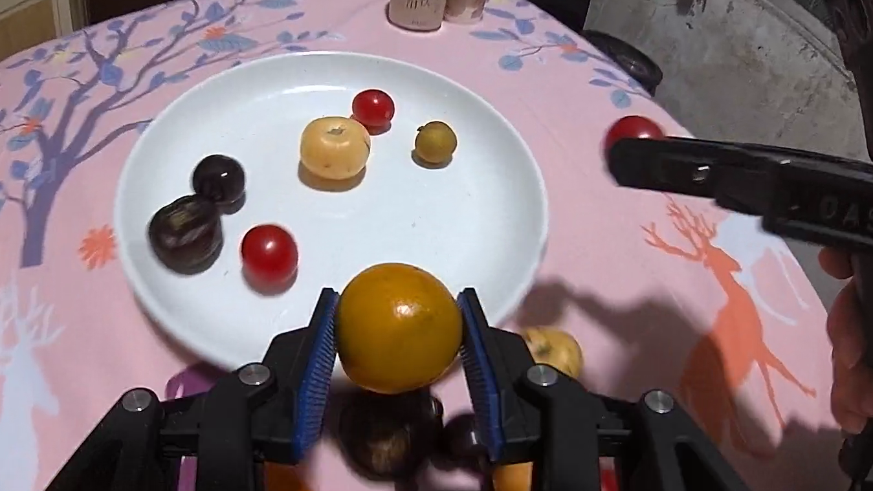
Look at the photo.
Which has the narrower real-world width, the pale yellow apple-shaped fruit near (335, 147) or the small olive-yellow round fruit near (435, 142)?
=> The small olive-yellow round fruit.
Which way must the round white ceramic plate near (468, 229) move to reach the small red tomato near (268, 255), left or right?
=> Left.
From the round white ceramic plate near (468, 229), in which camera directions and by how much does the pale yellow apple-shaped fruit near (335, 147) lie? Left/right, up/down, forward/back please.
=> Left by 7.9 centimetres, up by 4.9 centimetres, back by 0.9 centimetres.
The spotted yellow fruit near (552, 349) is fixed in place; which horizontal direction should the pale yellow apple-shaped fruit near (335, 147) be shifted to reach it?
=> Right.
